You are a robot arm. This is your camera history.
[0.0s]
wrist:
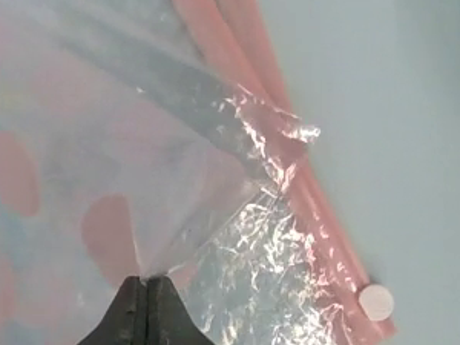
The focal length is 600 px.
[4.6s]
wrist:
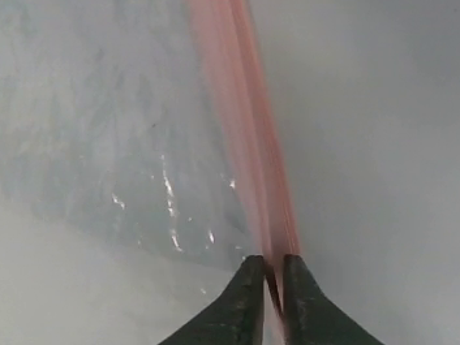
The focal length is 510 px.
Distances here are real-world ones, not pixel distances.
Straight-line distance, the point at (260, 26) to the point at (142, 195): 66 mm.
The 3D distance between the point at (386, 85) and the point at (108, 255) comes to 109 mm.
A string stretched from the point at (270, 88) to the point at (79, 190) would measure 77 mm.
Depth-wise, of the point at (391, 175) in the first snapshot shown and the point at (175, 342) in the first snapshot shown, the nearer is the point at (175, 342) in the first snapshot shown.
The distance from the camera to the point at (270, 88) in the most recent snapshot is 143 mm.
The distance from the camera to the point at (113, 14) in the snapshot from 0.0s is 266 mm.
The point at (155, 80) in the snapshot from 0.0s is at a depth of 265 mm.
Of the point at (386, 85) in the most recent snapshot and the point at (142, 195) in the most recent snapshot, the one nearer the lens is the point at (386, 85) in the most recent snapshot.
